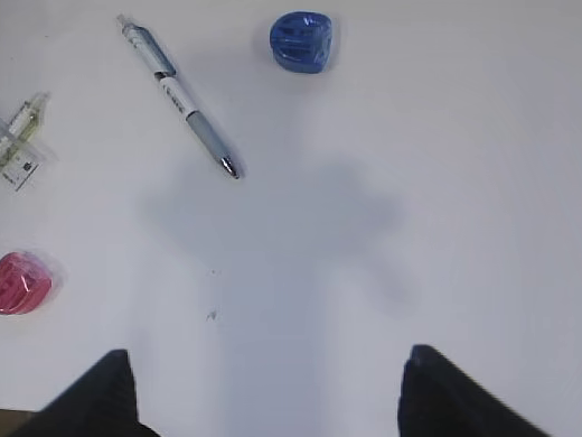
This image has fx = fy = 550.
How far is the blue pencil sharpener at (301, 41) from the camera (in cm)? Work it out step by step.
Actual size ≈ 4.1 cm
Edge pixels: (270, 39), (330, 44)
Apparent size = √((330 − 270)² + (44 − 39)²) = 60 px
Depth = focal length × actual size ÷ apparent size = 550 × 4.1 ÷ 60 = 37.6 cm
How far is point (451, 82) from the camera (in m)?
0.37
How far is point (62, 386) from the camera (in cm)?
38.6
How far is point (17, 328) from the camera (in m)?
0.40
